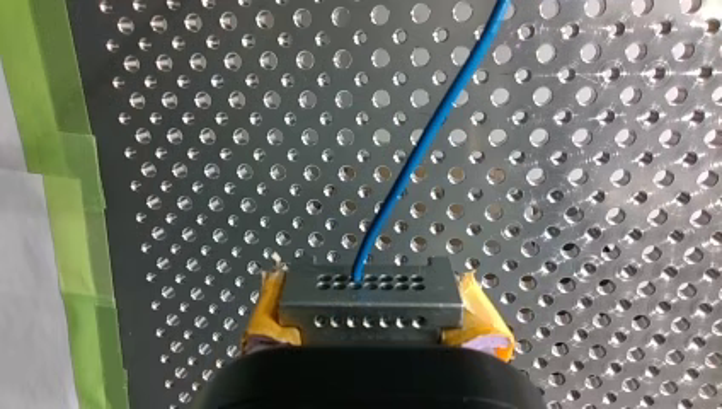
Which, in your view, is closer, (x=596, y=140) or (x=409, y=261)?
(x=596, y=140)

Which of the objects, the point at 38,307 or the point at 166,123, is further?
the point at 38,307

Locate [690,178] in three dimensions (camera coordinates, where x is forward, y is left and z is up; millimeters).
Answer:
(252, -160, 20)

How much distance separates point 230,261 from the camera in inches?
12.40

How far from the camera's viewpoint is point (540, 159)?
26.2 cm

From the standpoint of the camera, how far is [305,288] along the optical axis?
11.8cm

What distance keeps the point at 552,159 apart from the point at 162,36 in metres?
0.217

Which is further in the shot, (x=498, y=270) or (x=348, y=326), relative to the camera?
(x=498, y=270)

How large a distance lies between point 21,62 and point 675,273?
38.2 cm

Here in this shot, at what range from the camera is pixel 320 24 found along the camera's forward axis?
10.28 inches

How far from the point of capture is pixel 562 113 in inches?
10.14

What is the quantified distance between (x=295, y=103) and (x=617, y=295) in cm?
20.2

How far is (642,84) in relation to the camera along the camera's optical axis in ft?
0.798

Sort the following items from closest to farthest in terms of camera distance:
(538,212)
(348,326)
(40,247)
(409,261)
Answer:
(348,326)
(538,212)
(409,261)
(40,247)

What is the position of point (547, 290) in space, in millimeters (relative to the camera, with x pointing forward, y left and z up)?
(284, -102, -40)

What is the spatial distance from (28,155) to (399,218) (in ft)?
0.762

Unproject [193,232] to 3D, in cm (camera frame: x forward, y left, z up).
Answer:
(31.6, 10.5, -0.8)

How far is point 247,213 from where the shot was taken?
302 mm

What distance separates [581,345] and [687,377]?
2.36 inches

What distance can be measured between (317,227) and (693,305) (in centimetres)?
20.7

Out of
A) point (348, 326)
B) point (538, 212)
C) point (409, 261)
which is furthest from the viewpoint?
point (409, 261)

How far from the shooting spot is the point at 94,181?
314mm

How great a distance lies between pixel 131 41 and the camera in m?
0.282
